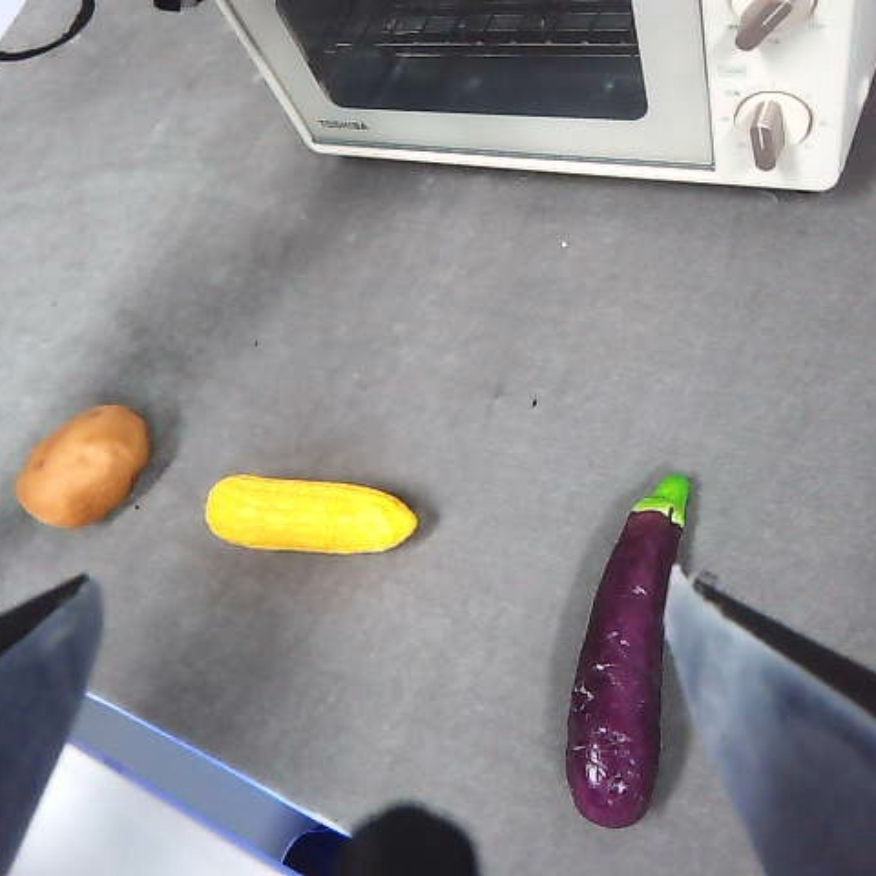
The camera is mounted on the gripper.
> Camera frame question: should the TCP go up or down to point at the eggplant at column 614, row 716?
Go down.
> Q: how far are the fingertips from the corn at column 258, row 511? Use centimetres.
About 36.0 cm.
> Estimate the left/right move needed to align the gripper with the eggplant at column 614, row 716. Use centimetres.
Should be 9.4 cm right.
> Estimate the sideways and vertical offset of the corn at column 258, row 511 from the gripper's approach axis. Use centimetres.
Move 8.0 cm left and 14.0 cm down.
